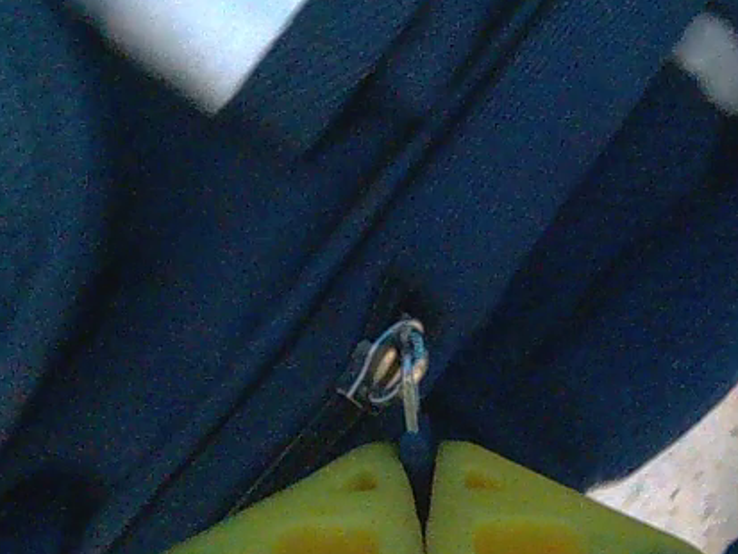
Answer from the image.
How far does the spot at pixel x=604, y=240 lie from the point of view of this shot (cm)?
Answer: 11.0 cm.
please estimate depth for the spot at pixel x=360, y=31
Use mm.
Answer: 85 mm.
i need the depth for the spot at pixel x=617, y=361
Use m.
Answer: 0.104 m.
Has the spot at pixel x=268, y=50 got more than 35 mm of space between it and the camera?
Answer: Yep.
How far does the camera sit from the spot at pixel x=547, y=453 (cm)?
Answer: 10.5 cm.
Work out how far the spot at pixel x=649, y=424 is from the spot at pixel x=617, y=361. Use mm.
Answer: 10 mm.
